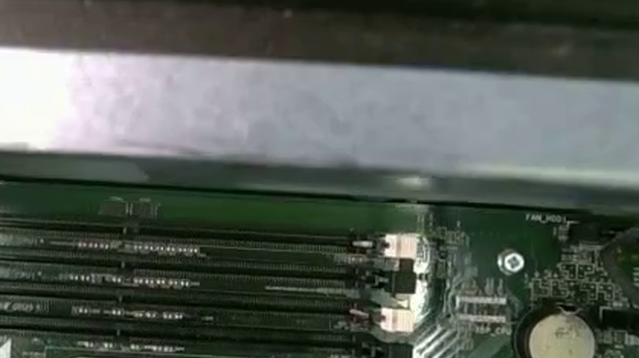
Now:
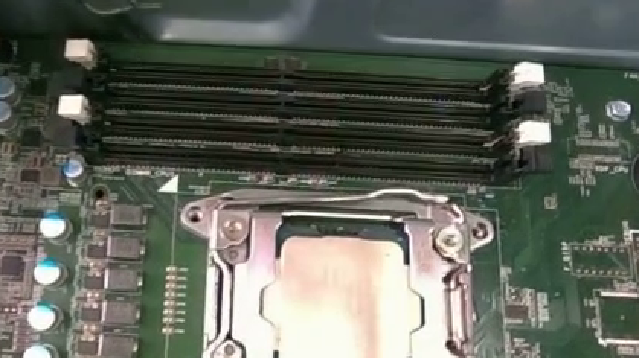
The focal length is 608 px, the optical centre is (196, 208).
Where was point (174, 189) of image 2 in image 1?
[7, 356]
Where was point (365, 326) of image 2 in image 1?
out of view
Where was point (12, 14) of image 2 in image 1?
out of view
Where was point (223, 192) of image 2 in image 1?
out of view
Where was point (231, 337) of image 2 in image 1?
out of view
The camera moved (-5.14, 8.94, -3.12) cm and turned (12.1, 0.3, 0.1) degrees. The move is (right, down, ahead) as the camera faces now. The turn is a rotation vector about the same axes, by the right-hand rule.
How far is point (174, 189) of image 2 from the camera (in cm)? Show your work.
Match in image 1: (7, 356)
Lens distortion: small
With the camera's turn undone = (7, 356) rotated by (-12.1, -0.3, -0.1) degrees = (-11, 502)
Shift in y = 502 - 189 = 313 px
Pixels from centre = 502 - 208 = 294 px
Depth = (focal length * move down - pixels from centre * move ahead) / shift = (608 * 8.94 - 294 * (-3.12)) / 313 = (5435.52 - (-917.28)) / 313 = 6352.8 / 313 = 20.3 cm
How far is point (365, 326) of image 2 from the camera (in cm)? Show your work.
Match in image 1: out of view, so can't triangulate
Estimated depth ≈ 18.3 cm
